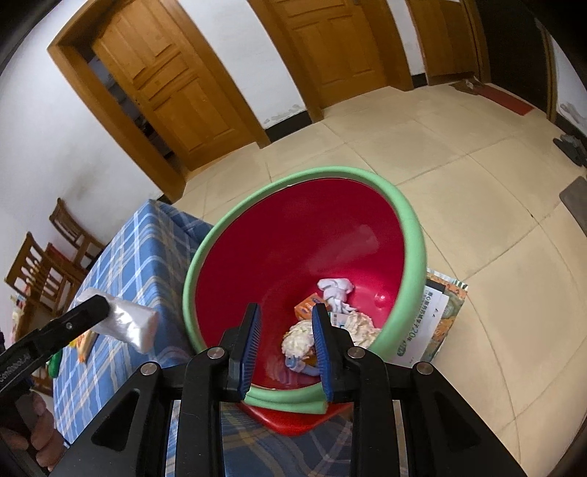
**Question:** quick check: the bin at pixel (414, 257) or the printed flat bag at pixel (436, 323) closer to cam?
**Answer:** The bin.

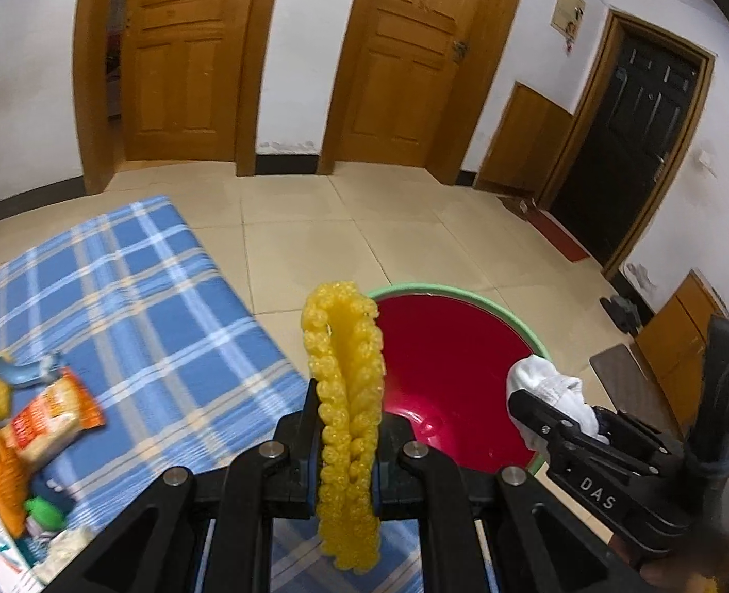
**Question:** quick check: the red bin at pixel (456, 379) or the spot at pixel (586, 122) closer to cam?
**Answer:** The red bin at pixel (456, 379).

